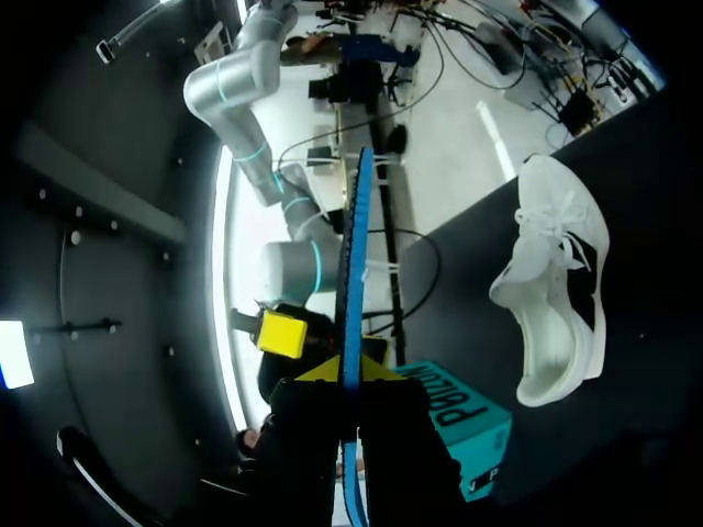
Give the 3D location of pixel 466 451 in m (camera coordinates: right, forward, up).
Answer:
(0.190, 0.257, -0.301)

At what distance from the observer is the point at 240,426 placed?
2.437 meters

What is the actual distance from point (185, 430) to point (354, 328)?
364.4cm

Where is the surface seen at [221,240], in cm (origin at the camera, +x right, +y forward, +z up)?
(-173.1, 274.8, 37.7)

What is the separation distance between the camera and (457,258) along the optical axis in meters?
0.499

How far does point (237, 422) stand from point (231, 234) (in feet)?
9.026

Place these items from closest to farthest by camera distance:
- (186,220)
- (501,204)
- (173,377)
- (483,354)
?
1. (501,204)
2. (483,354)
3. (173,377)
4. (186,220)

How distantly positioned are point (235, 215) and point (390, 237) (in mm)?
2376

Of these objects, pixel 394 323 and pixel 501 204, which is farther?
pixel 394 323

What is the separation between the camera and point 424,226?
237.2 cm

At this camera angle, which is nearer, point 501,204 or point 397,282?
point 501,204

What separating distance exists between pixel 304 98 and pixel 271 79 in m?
4.433

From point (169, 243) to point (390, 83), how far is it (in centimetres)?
344.2

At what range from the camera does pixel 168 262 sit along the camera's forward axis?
7.978ft

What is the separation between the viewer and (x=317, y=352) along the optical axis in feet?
0.707

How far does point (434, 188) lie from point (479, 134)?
845mm

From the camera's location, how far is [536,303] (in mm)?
188

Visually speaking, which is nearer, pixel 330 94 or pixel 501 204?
pixel 501 204

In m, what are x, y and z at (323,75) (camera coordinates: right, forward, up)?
(-0.581, 3.627, 4.123)

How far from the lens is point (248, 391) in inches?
114.66

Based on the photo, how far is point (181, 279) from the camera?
8.763ft

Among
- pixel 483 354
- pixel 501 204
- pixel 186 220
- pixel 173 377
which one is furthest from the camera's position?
pixel 186 220

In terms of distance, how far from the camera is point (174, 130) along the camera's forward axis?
88.17 inches
